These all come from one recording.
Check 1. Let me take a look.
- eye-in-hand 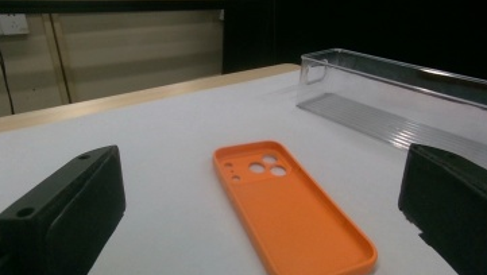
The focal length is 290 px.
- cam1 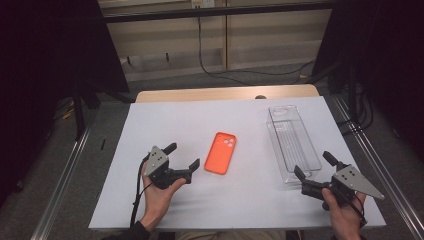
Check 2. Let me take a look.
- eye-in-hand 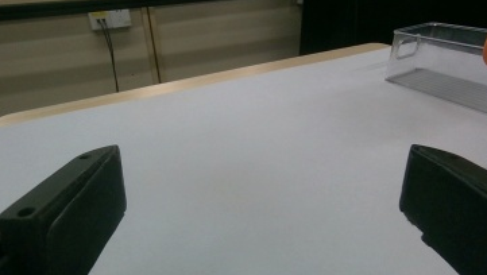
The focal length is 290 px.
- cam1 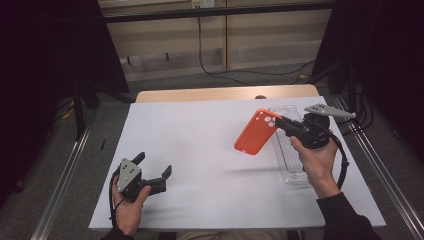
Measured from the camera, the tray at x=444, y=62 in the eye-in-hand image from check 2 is 37.9 centimetres away.
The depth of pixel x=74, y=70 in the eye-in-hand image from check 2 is 129.4 centimetres.
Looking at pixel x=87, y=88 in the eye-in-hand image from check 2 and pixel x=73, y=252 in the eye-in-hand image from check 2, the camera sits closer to pixel x=73, y=252 in the eye-in-hand image from check 2.
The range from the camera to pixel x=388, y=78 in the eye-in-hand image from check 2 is 45.2 centimetres.
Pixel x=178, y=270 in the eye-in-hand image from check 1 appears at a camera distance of 18.4 centimetres.
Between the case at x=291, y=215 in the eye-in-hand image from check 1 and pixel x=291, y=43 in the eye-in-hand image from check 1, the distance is 128.9 centimetres.
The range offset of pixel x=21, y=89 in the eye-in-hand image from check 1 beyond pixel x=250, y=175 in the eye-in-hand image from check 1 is 92.2 centimetres.
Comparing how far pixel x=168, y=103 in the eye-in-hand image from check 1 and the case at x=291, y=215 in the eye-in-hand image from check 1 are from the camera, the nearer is the case at x=291, y=215 in the eye-in-hand image from check 1.
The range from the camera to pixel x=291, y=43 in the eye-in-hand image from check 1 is 140.1 centimetres.
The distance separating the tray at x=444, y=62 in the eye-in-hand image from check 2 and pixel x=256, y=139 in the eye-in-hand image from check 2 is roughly 26.7 centimetres.
